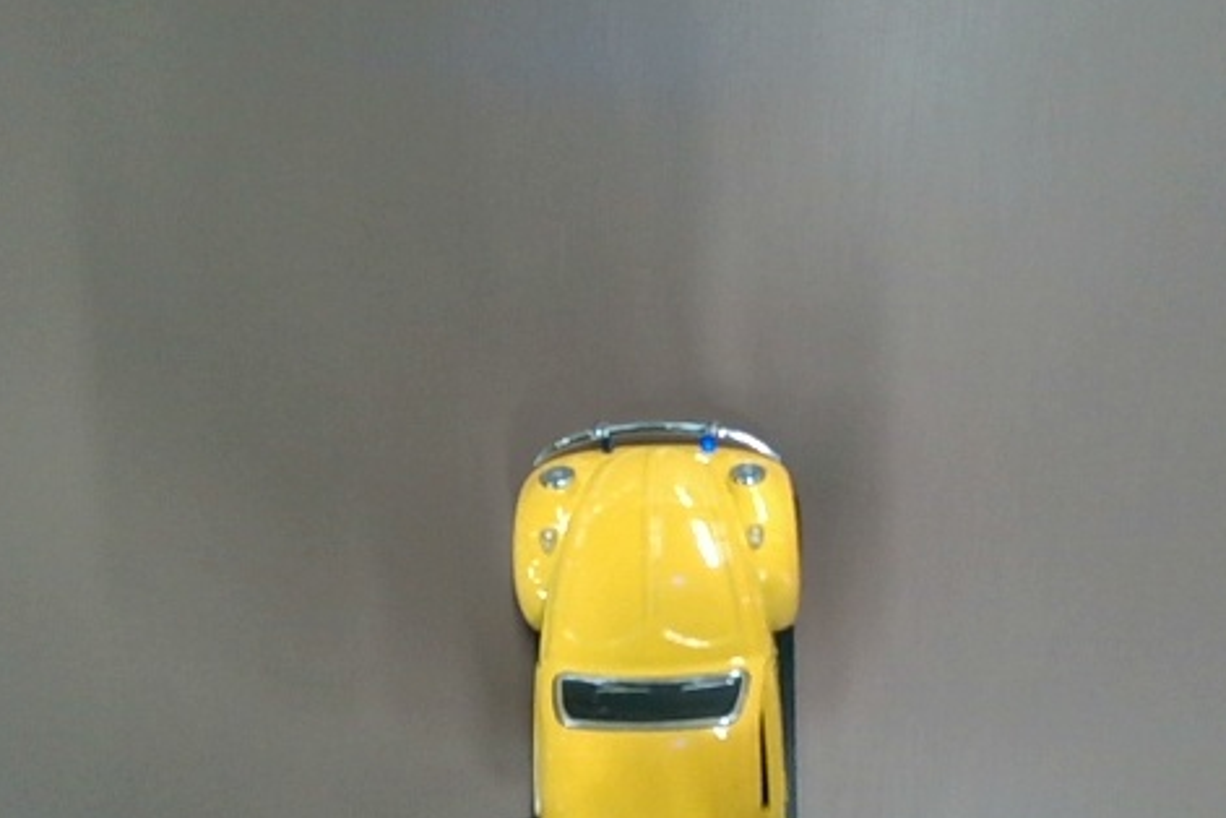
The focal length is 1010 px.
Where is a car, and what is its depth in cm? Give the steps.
Position in the image: (657, 527)
Opposite edges: (534, 738), (792, 738)
Size in pixels = 792 - 534 = 258 px
Actual size ≈ 4.0 cm
Depth = focal length · actual size / size in pixels = 1010 · 4.0 / 258 = 15.7 cm
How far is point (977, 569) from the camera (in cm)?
18.0
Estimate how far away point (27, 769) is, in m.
0.18
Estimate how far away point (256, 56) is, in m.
0.17
